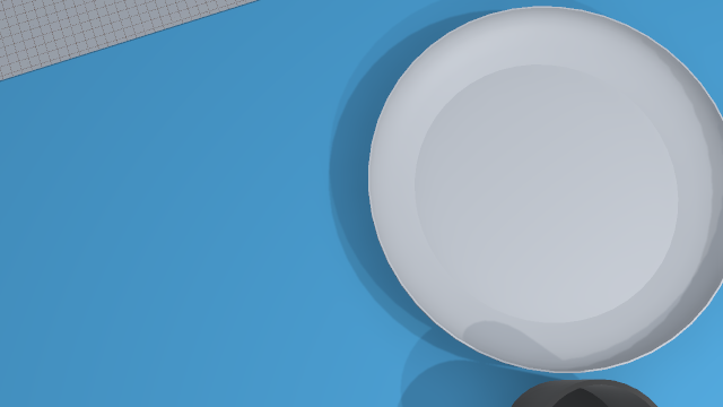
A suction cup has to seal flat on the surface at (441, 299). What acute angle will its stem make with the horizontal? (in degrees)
Around 66°
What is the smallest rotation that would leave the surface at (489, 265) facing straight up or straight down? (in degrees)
Around 0°
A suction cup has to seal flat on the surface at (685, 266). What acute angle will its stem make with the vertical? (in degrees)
Around 22°
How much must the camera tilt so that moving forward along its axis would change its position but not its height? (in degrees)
Around 77°
